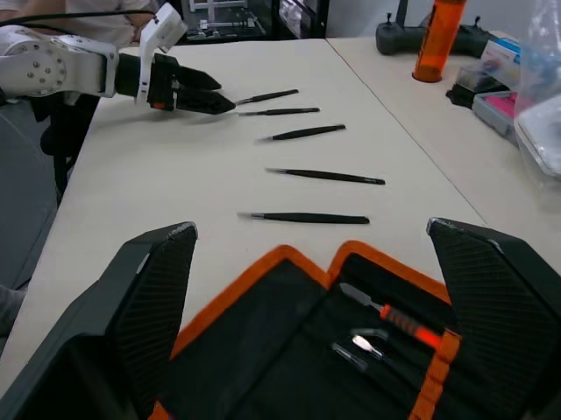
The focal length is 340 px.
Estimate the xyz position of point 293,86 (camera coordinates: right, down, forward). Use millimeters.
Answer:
(16, -182, 527)

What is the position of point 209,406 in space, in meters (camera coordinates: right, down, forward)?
(-0.042, 0.116, 0.198)

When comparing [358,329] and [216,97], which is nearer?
[358,329]

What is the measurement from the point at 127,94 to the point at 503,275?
0.447m

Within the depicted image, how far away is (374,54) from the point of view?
0.640m

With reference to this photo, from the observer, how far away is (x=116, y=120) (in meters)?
0.439

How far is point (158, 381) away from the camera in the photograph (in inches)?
2.88

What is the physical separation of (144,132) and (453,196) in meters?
0.357

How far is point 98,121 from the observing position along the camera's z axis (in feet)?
1.434

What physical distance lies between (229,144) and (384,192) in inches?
7.23

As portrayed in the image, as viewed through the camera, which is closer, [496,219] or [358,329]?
[358,329]

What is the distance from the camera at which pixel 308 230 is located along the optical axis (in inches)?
12.31

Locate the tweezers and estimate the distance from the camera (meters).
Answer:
[306,216], 0.320 meters

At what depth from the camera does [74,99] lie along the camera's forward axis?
41.9 cm

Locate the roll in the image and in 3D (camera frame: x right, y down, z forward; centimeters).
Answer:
[289, 350], at (0.5, 9.4, 22.5)

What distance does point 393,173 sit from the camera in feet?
1.233

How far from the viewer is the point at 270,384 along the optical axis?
0.689 ft

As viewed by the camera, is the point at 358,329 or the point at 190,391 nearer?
the point at 190,391

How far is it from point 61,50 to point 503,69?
56.2 centimetres
